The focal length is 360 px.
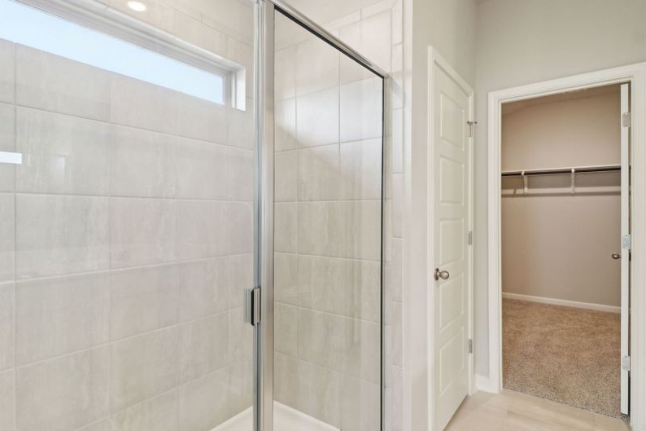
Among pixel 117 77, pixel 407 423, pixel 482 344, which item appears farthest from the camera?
pixel 482 344

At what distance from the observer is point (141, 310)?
1.47 meters

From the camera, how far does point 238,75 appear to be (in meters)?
1.36

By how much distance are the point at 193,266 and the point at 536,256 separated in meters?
4.75

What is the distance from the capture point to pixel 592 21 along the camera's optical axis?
2186 mm

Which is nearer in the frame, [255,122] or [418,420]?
[255,122]

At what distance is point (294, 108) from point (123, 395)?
131 cm

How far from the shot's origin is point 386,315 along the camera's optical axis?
1.74 m

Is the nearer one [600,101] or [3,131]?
[3,131]

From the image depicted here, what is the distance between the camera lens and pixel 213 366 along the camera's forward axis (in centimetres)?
154

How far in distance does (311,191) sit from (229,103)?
18.5 inches

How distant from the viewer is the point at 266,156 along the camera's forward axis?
1.21 meters

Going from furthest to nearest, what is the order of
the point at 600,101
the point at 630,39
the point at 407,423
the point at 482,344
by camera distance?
the point at 600,101 → the point at 482,344 → the point at 630,39 → the point at 407,423

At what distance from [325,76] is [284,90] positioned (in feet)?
1.06

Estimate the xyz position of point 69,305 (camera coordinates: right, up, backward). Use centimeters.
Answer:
(-90, -32, -130)

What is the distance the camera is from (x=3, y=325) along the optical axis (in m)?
1.16

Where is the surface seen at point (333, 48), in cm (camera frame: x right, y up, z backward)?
(5, 71, -155)

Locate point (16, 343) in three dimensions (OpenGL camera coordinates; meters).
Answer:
(-1.00, -0.42, -1.19)

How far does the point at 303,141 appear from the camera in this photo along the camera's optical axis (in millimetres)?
1477

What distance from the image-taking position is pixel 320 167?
1.57 metres

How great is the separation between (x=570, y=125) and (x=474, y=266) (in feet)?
10.4

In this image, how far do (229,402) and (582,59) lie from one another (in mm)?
2740

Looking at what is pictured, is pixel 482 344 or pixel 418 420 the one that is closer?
pixel 418 420
